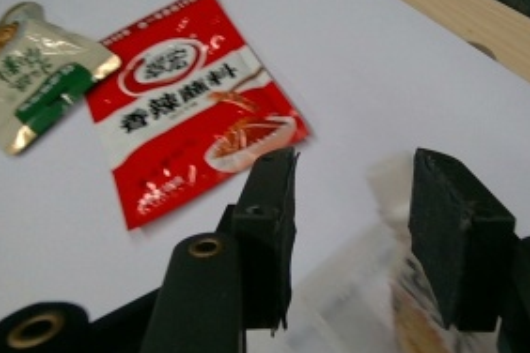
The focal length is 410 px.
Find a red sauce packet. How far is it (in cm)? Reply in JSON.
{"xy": [192, 111], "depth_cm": 34.7}
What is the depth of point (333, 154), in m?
0.33
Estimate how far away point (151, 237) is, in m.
0.31
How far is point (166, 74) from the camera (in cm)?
38.6
